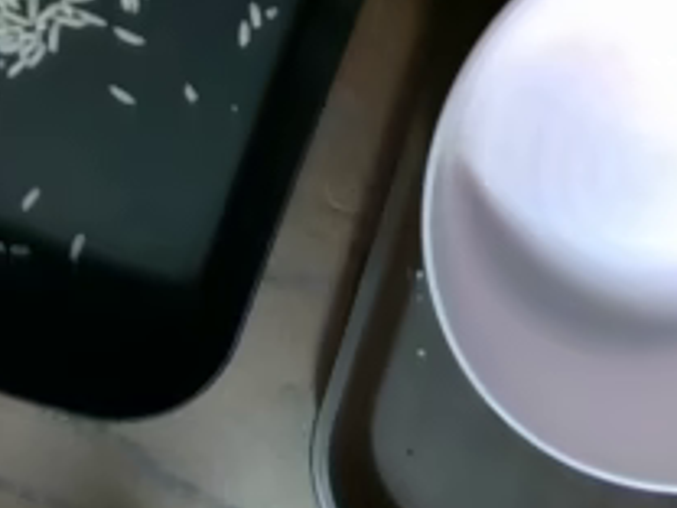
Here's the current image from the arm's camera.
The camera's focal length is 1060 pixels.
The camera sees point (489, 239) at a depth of 23cm.
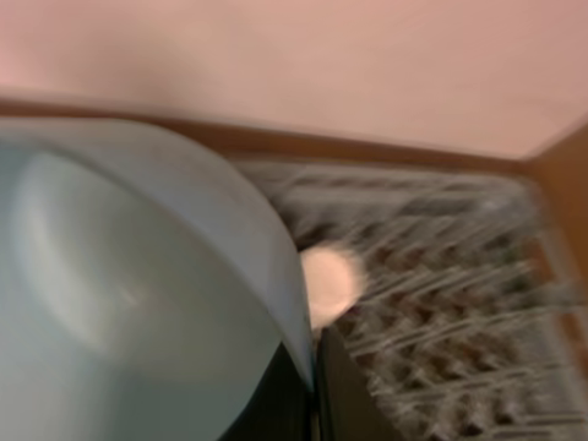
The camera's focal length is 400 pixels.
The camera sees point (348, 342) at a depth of 40cm.
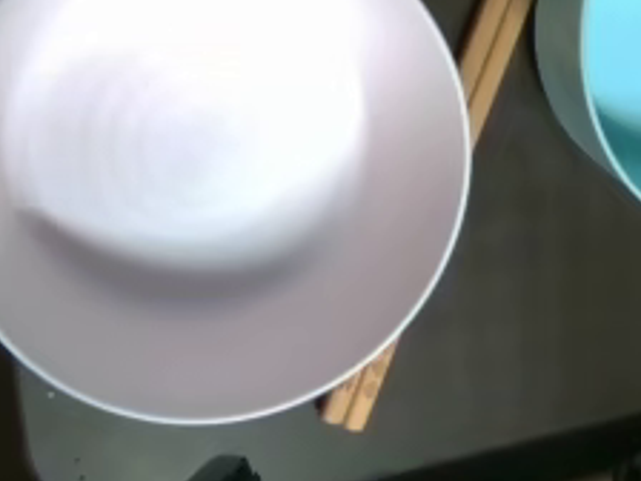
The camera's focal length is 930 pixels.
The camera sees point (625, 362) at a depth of 32cm.
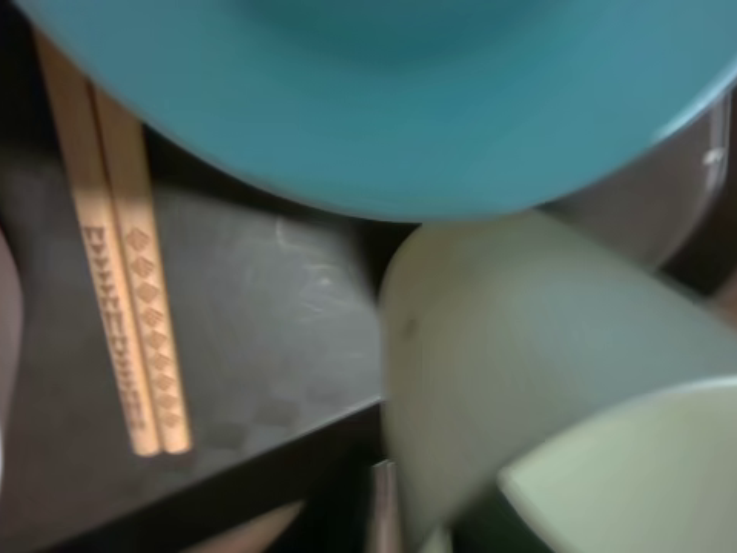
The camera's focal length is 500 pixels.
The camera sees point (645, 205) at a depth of 14cm.
